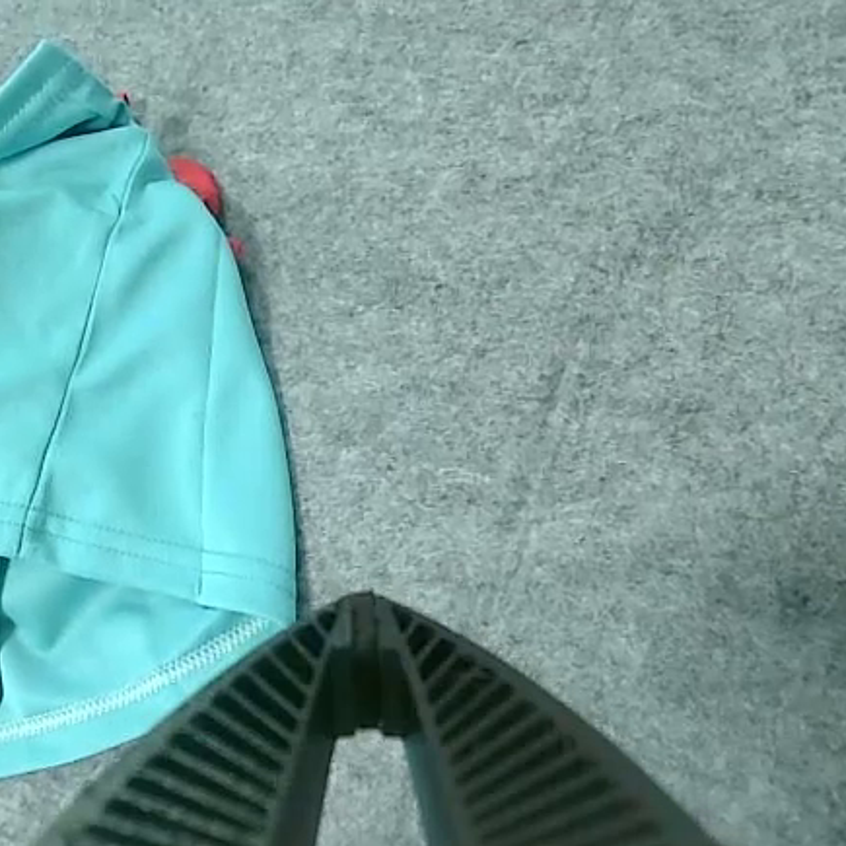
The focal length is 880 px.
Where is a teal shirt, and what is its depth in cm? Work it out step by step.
Position in the image: (26, 430)
Edges: (27, 58), (61, 763)
Apparent size = √((61 − 27)² + (763 − 58)²) = 706 px
Physical size ≈ 23.6 cm
Distance from the camera = focal length × physical size ÷ apparent size = 880 × 23.6 ÷ 706 = 29.4 cm
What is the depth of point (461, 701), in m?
0.11
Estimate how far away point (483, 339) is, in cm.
29.7
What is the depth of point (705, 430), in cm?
27.1
